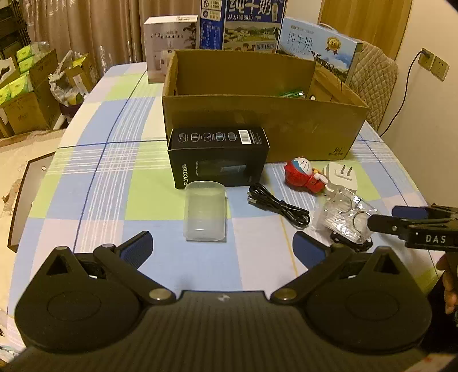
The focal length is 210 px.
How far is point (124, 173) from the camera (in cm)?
32.2
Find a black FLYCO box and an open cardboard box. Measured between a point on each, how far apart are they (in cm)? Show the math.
Black FLYCO box: at (218, 159), depth ≈ 27.4 cm
Open cardboard box: at (305, 128), depth ≈ 30.7 cm
Gap across the image ≈ 14.3 cm
Depth gap = 30.7 - 27.4 = 3.3 cm
Straight-line distance = √(gap across the image² + depth gap²) = √(14.3² + 3.3²) = 14.7 cm
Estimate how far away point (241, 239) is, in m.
0.266
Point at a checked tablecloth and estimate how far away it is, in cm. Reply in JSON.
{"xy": [114, 177], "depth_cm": 31.5}
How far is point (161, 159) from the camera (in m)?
0.347
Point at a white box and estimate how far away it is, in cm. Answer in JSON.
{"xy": [169, 43], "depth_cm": 44.3}
